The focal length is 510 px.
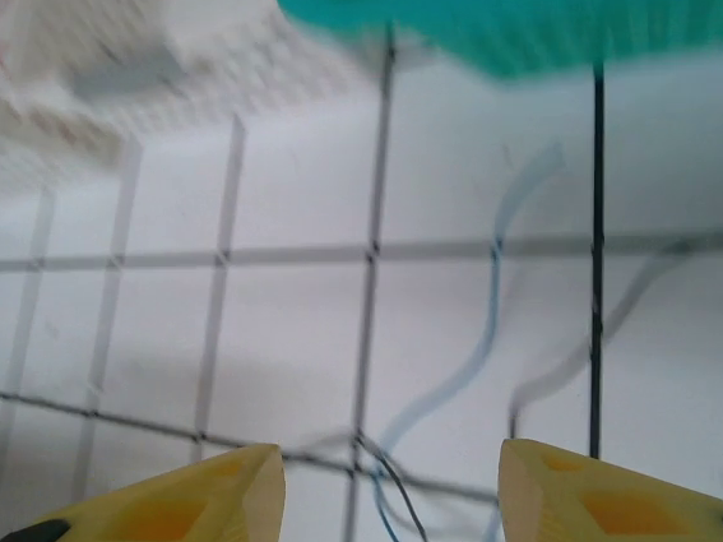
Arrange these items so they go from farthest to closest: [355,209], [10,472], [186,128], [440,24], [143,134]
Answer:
[10,472] > [143,134] > [186,128] > [355,209] > [440,24]

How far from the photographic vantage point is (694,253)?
17.3 centimetres

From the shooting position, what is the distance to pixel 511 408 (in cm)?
19.5

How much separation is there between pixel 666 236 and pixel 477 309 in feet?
0.247

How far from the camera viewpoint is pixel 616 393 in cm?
17.7

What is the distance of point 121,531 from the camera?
6.6 cm

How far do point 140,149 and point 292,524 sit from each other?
0.866ft

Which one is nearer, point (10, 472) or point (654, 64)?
point (654, 64)

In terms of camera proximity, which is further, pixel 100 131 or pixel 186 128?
pixel 100 131

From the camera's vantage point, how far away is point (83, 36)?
1.056 feet

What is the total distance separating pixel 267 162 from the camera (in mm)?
289

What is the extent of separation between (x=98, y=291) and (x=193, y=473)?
0.312 m

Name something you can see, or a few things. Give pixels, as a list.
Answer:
- dark strand (573,355)

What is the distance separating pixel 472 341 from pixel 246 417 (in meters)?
0.127

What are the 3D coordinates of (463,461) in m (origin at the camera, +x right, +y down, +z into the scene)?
(0.041, 0.077, 0.200)

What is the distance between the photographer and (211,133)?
319 millimetres

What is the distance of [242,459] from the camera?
0.268 feet

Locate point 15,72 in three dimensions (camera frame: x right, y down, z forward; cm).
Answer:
(-19.4, -11.2, 29.0)
